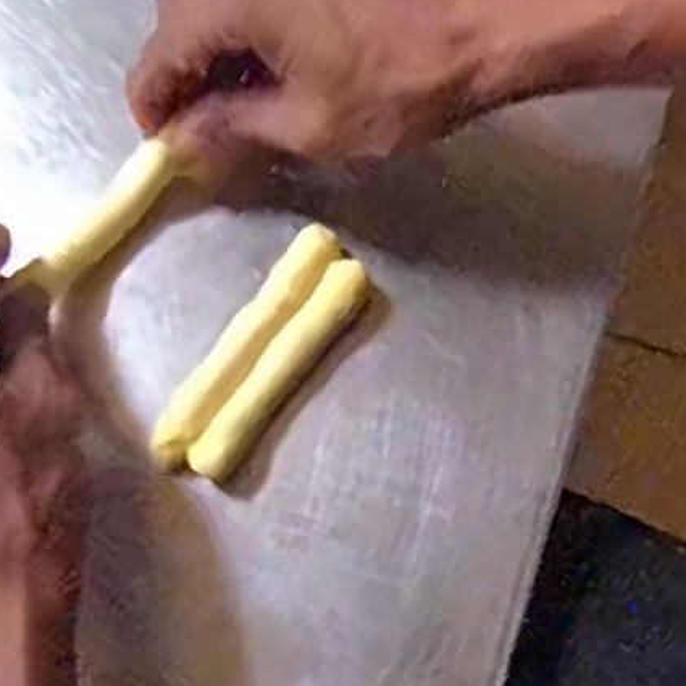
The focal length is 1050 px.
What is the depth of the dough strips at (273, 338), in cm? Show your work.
Edge pixels: (342, 245), (168, 472)
Actual span ≈ 11.1 cm
Span in the image = sqrt((342 - 168)^2 + (472 - 245)^2) = 286 px
Depth = focal length * actual span / span in the image = 1050 * 11.1 / 286 = 40.8 cm
